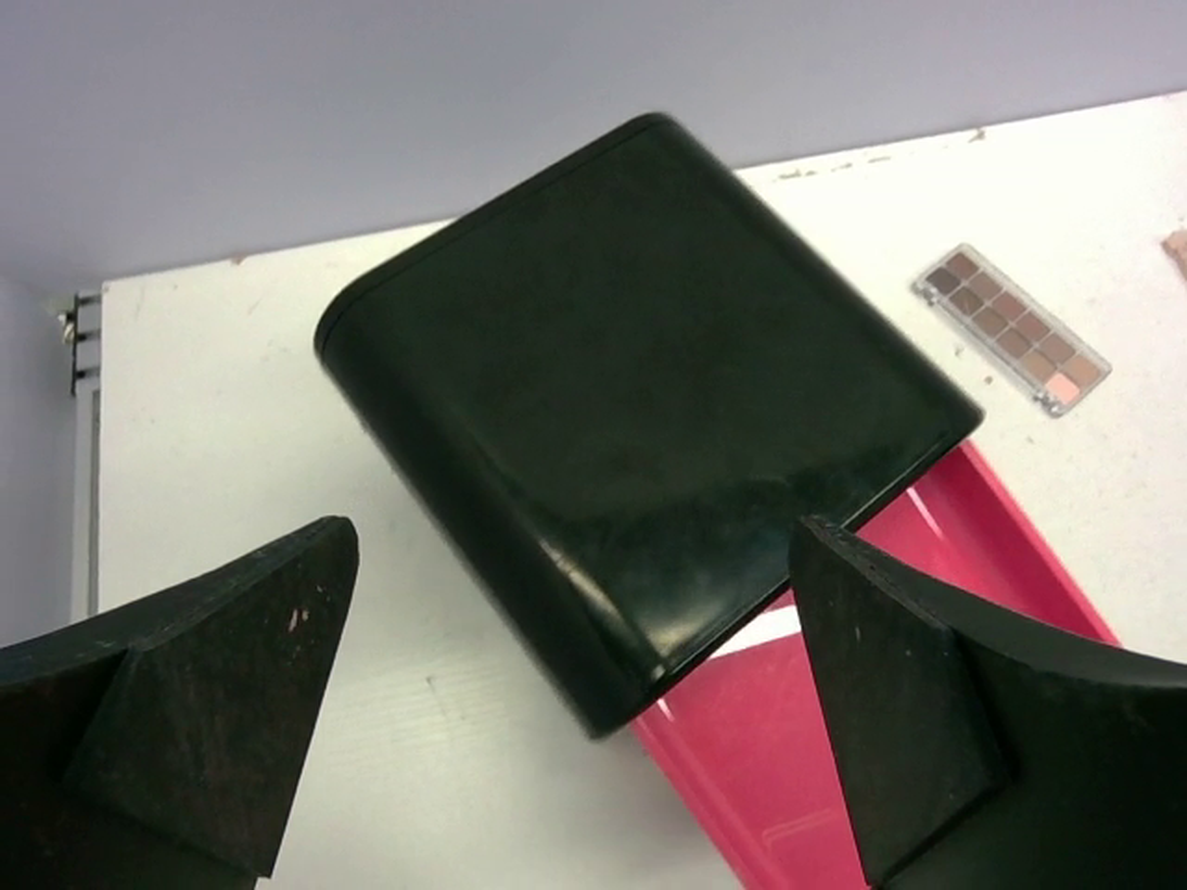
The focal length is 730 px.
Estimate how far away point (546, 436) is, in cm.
25.3
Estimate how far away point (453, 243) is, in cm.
28.2
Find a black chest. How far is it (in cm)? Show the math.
Location: (631, 390)
Endpoints: (449, 538), (799, 240)
Size in pixels = sqrt((799 - 449)**2 + (538 - 240)**2) = 460 px
Actual size ~ 18.0 cm
Distance = focal length * actual size / size in pixels = 730 * 18.0 / 460 = 28.6 cm
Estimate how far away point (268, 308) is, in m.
0.480
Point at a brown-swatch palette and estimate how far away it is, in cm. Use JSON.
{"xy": [1011, 329], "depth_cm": 48.5}
